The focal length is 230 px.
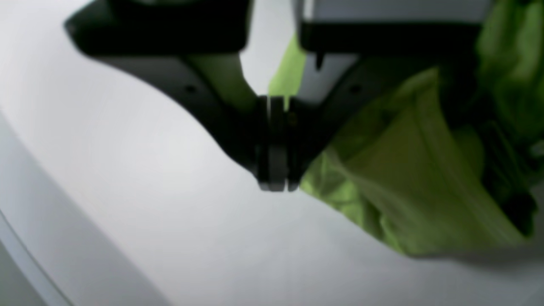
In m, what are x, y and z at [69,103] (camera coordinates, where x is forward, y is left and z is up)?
(0.235, 0.208, 0.052)

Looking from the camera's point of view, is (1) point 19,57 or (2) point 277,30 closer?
(2) point 277,30

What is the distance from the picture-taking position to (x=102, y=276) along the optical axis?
0.929ft

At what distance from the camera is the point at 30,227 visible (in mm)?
295

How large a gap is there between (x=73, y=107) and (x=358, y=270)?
321 millimetres

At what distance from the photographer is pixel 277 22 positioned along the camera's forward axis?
0.570ft

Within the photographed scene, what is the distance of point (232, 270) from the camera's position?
0.238 meters

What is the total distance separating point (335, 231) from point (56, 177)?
312 millimetres

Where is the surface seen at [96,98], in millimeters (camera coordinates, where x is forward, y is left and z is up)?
(226, 172, 54)

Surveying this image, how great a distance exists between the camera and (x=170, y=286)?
0.262 metres

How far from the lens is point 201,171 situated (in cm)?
21.9

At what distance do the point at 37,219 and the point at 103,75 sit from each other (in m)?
0.221

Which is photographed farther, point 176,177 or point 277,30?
point 176,177

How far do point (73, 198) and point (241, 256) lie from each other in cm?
20.5

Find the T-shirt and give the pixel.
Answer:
(403, 179)

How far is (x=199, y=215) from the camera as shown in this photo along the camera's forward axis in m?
0.232

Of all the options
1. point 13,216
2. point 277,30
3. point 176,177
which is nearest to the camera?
point 277,30

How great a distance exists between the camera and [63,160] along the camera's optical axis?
254mm
